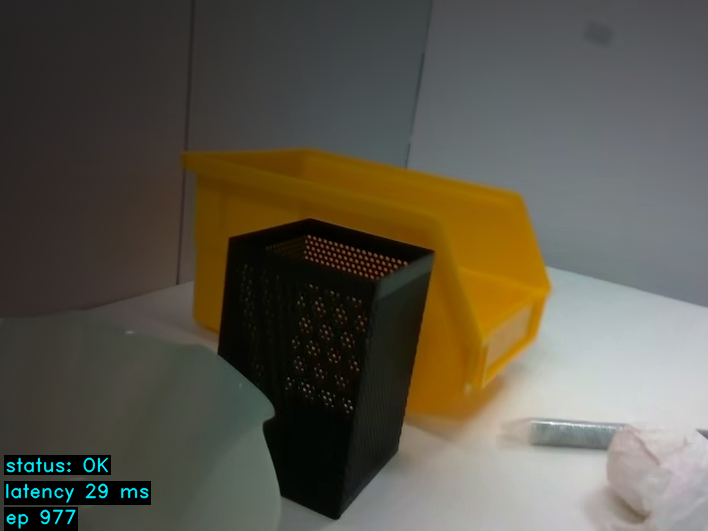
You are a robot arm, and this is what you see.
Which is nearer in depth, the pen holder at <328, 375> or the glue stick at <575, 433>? the pen holder
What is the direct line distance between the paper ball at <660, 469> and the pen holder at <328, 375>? 16.6 cm
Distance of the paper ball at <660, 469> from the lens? 31.6 cm
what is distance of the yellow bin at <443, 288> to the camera 35.4 cm
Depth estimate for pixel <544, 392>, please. 44.7 cm
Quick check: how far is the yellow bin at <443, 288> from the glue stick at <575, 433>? 11.6 cm
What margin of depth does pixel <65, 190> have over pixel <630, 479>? 10.4 cm
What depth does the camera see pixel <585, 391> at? 45.7 cm
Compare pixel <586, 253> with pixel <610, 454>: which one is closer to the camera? pixel <610, 454>
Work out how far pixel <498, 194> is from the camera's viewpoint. 46.6 cm
